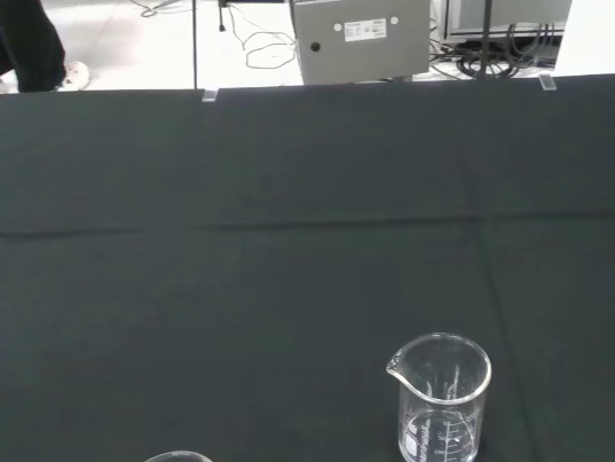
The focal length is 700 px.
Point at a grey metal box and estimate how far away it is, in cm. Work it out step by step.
Pixel: (362, 30)
Opposite edges: (295, 32), (429, 18)
Apparent size = √((429 − 295)² + (32 − 18)²) = 135 px
Physical size ≈ 39.4 cm
Depth = focal length × physical size ÷ apparent size = 700 × 39.4 ÷ 135 = 204.3 cm
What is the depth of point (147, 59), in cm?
257.7
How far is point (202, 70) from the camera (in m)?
2.461
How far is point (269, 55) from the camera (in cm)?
253.5
